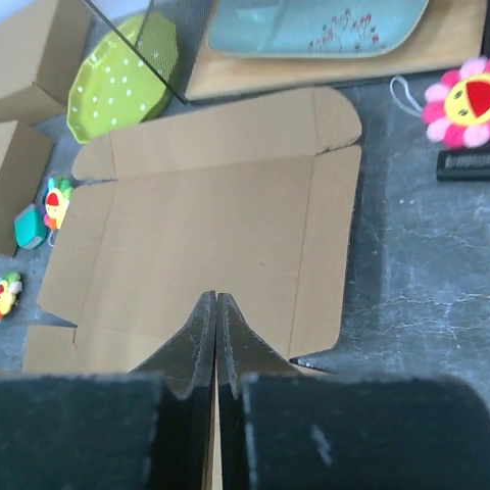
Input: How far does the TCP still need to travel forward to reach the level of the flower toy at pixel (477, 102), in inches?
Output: 7.0 inches
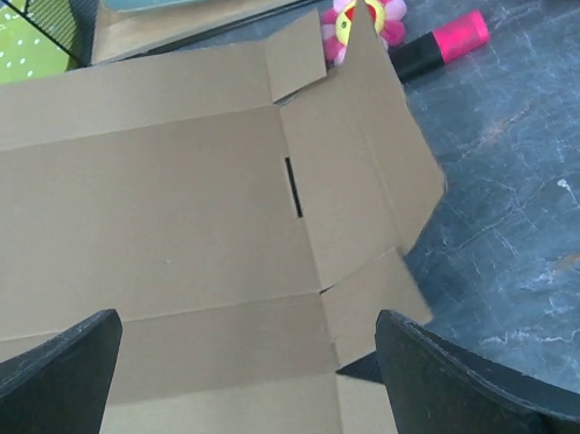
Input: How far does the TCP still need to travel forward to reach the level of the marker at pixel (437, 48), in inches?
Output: 9.5 inches
